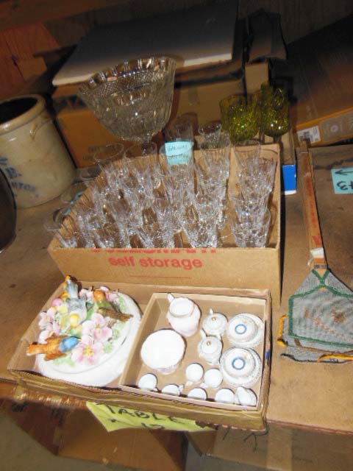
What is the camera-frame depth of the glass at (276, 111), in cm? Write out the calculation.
Edge pixels: (274, 85), (275, 140)
Actual size across the line of sight: about 15.5 cm
Size in pixels = sqrt((275 - 274)^2 + (140 - 85)^2) = 55 px
Focal length: about 340 px
Depth = focal length * actual size / size in pixels = 340 * 15.5 / 55 = 95.8 cm
